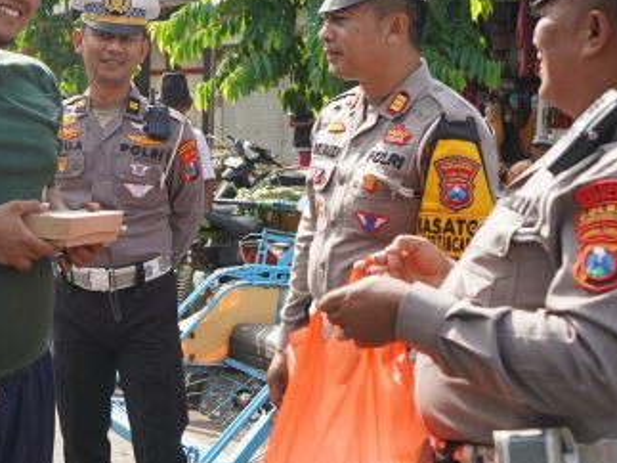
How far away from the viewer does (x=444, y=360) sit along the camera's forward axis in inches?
77.6

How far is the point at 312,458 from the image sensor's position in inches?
95.8

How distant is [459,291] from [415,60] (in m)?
1.28

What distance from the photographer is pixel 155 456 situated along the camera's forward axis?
3710 mm

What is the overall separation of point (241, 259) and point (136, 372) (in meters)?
3.25

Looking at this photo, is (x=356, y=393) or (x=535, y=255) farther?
(x=356, y=393)

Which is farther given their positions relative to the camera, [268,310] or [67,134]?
[268,310]

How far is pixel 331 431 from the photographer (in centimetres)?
247

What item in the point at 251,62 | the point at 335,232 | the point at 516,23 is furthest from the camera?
the point at 516,23

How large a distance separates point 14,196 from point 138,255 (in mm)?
1430

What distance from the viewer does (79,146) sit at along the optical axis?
3.95 metres

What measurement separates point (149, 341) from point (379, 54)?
130cm

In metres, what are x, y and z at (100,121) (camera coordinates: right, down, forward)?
(-0.76, -0.40, 3.98)

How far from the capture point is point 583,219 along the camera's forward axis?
6.14ft

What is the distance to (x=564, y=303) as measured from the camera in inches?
73.5

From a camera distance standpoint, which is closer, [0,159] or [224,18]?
[0,159]

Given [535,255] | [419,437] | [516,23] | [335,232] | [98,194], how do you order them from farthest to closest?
[516,23] → [98,194] → [335,232] → [419,437] → [535,255]

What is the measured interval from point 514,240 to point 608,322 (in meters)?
0.26

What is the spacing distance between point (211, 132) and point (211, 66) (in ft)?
3.75

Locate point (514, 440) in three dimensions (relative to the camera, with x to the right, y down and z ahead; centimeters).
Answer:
(34, 35, 193)

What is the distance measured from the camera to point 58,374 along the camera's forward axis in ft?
12.7

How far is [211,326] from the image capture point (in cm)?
526

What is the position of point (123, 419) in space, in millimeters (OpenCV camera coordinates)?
(-776, 790, 4613)
